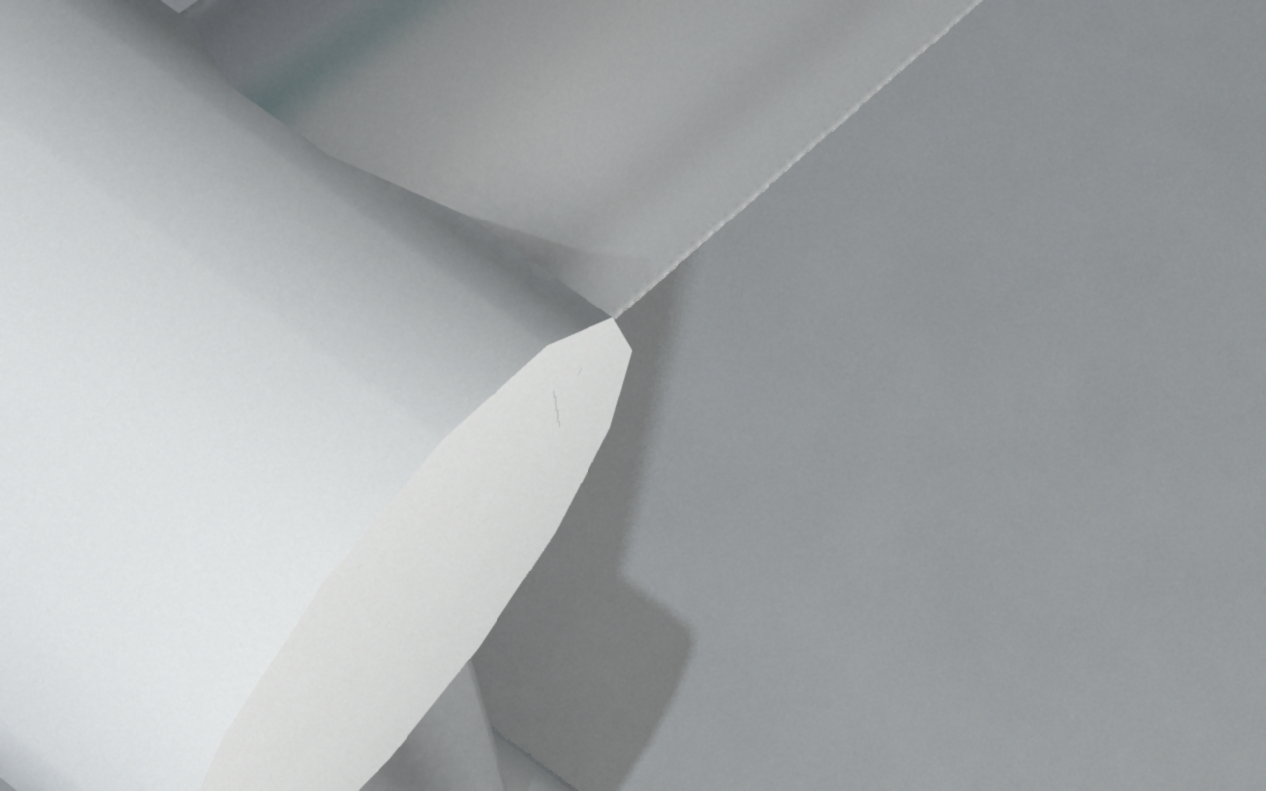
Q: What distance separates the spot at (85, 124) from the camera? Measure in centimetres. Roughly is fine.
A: Around 28 centimetres
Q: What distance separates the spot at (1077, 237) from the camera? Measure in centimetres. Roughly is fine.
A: Around 101 centimetres
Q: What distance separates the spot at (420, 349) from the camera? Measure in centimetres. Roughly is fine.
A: Around 27 centimetres
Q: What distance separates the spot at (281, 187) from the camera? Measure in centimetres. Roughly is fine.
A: Around 28 centimetres
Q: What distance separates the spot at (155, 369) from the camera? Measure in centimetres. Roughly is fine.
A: Around 27 centimetres
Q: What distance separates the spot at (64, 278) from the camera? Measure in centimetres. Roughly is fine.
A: Around 27 centimetres
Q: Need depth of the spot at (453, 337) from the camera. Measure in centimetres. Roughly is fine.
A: Around 28 centimetres
